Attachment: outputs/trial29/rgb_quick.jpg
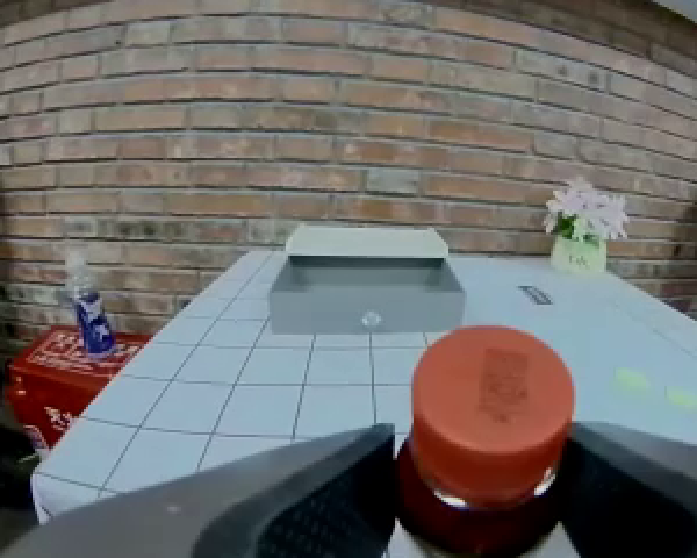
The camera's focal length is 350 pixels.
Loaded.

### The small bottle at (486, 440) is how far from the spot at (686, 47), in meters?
1.124 meters

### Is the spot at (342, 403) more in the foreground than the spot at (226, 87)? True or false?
True

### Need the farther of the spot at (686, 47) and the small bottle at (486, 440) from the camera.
The spot at (686, 47)

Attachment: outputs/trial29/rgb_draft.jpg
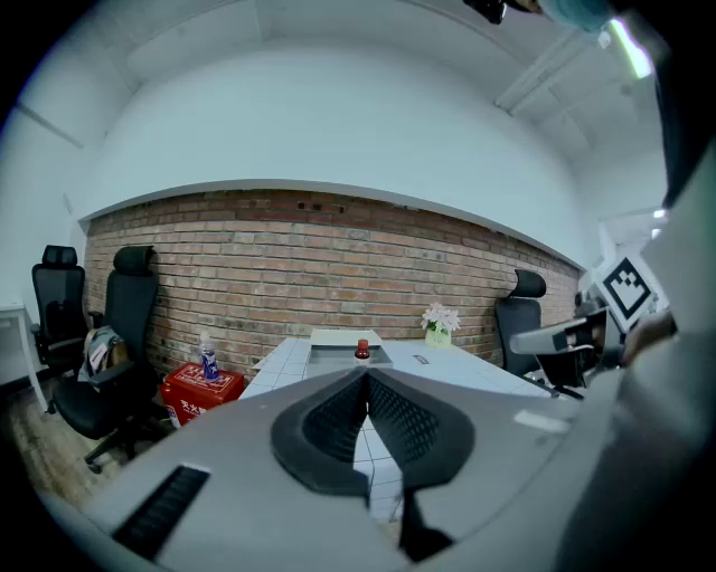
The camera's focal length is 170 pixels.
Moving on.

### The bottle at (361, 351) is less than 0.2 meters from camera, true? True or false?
False

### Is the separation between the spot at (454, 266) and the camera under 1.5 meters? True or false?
True

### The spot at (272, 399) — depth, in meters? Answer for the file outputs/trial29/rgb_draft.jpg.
0.069 meters

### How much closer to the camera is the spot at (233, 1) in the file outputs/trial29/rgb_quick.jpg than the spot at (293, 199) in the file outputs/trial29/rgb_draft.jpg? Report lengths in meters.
0.116 meters

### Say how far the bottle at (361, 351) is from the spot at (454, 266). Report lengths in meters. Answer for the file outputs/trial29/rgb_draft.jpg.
0.728 meters

